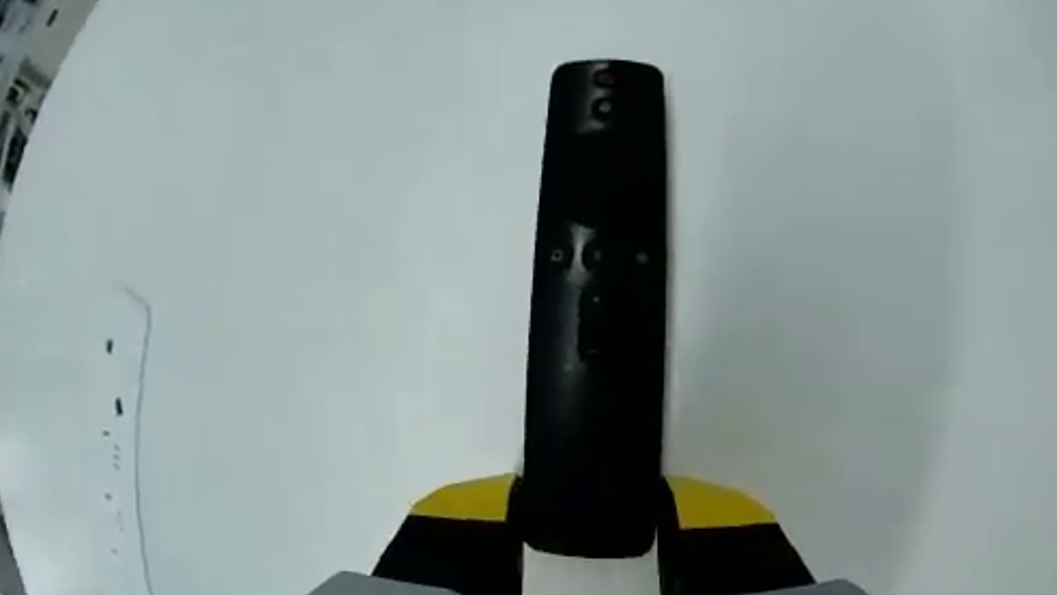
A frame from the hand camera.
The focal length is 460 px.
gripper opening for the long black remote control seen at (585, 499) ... 3cm
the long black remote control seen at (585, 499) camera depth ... 10cm
